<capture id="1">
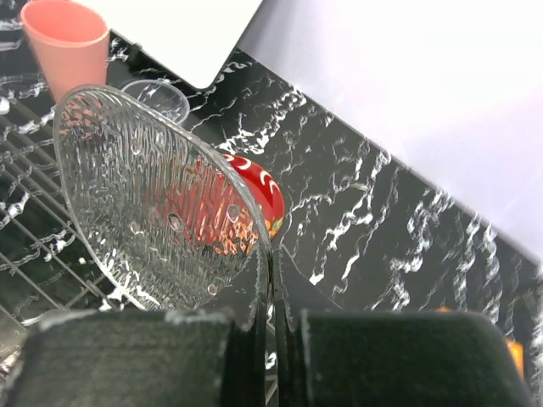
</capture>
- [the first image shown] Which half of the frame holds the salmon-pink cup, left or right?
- Left.
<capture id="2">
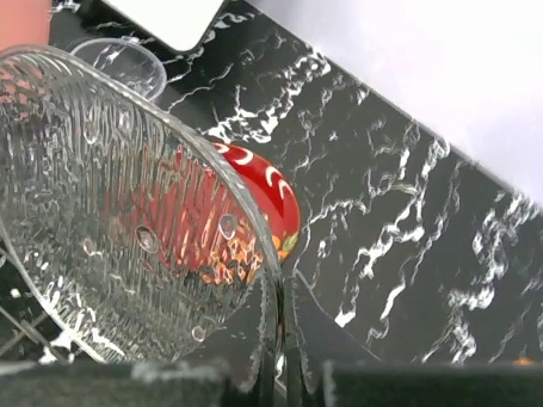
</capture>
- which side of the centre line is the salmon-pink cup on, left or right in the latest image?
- Left.
